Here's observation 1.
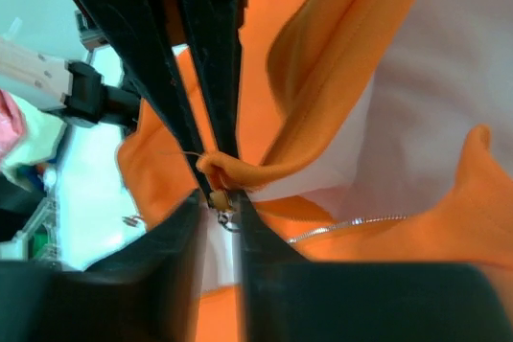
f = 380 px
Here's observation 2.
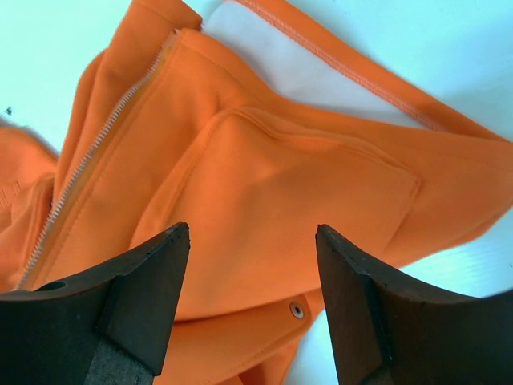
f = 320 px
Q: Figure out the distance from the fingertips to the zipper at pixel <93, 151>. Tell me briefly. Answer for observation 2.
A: Around 12.3cm to the zipper at pixel <93, 151>.
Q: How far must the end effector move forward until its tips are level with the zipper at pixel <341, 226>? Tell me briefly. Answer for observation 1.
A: 6.5cm or so.
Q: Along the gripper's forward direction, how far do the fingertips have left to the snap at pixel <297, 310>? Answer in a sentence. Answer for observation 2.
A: It's 1.1cm.
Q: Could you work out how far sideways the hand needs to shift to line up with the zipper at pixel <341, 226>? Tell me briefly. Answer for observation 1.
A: 9.1cm right, approximately.
